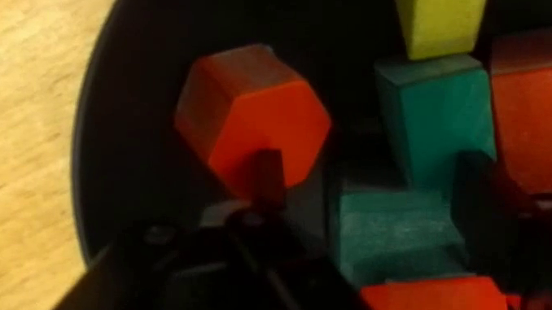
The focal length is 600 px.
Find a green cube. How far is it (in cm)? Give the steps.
Location: (435, 91)
Opposite edges: (430, 59), (443, 191)
Apparent size = √((443 - 430)² + (191 - 59)²) = 133 px
True size ≈ 3.7 cm
Depth = focal length × true size / apparent size = 600 × 3.7 / 133 = 16.7 cm
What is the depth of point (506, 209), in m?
0.136
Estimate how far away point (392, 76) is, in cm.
16.7
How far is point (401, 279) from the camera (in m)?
0.168
